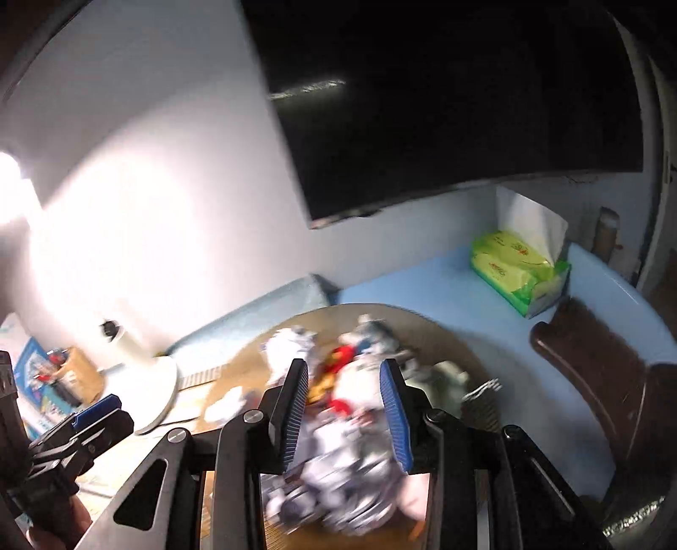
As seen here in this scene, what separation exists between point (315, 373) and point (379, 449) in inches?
3.76

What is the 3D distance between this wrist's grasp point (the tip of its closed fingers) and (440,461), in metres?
0.079

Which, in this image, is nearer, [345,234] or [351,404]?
[351,404]

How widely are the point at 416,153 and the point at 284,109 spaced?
132 millimetres

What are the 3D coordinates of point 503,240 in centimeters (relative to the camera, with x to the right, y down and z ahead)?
(24.2, -8.7, 32.8)

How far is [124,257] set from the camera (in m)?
0.307

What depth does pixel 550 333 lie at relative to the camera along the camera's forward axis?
0.240 metres

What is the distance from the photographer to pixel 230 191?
306 millimetres

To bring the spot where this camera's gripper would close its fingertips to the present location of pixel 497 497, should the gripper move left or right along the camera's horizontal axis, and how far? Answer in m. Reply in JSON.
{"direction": "right", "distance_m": 0.041}

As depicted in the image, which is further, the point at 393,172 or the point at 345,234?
the point at 345,234

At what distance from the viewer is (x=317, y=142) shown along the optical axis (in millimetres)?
204

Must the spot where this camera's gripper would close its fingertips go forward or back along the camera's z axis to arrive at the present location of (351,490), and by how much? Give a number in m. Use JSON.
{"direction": "forward", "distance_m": 0.024}

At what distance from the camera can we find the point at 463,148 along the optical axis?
0.221 meters

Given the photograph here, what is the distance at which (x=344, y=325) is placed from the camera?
28.0 cm

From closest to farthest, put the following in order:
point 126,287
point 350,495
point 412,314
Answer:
point 350,495, point 412,314, point 126,287

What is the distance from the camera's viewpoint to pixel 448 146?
0.219 m

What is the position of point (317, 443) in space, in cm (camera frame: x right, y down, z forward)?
(-1.7, 10.5, 16.9)

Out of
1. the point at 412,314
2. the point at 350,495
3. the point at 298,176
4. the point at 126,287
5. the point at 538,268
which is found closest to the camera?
the point at 350,495

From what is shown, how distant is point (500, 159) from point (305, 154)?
0.222 meters

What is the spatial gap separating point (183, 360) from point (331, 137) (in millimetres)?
424

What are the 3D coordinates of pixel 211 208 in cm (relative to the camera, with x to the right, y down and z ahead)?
(-17.9, -12.5, 31.2)

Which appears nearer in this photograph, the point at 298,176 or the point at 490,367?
the point at 298,176

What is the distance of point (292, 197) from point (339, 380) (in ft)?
0.810

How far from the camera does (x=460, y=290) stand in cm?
36.6

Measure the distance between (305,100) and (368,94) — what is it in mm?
57

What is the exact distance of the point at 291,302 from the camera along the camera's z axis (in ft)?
1.332

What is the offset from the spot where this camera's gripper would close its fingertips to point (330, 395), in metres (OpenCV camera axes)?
(-0.011, 0.047, 0.088)
